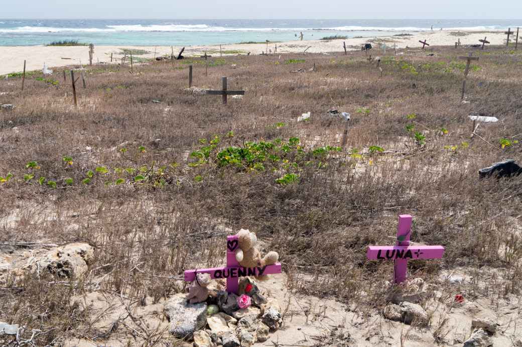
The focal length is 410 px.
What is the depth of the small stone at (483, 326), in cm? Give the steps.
Opposite edges: (471, 320), (497, 329)
Real size: about 20.7 cm
Size in the image = sqrt((497 - 471)^2 + (329 - 320)^2) = 28 px
Depth = focal length * real size / size in the image = 410 * 20.7 / 28 = 303.1 cm
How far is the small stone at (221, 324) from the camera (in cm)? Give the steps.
Opposite edges: (206, 320), (235, 320)
Real size: about 23.5 cm
Size in the image = 235 - 206 = 29 px
Depth = focal length * real size / size in the image = 410 * 23.5 / 29 = 332.2 cm
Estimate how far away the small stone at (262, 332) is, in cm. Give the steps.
Opposite edges: (261, 322), (261, 341)
Real size: about 14.9 cm
Size in the image = 341 - 322 = 19 px
Depth = focal length * real size / size in the image = 410 * 14.9 / 19 = 321.5 cm
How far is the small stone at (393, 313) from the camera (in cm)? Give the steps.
Opposite edges: (382, 312), (400, 312)
Real size: about 15.6 cm
Size in the image = 400 - 382 = 18 px
Depth = focal length * real size / size in the image = 410 * 15.6 / 18 = 355.3 cm
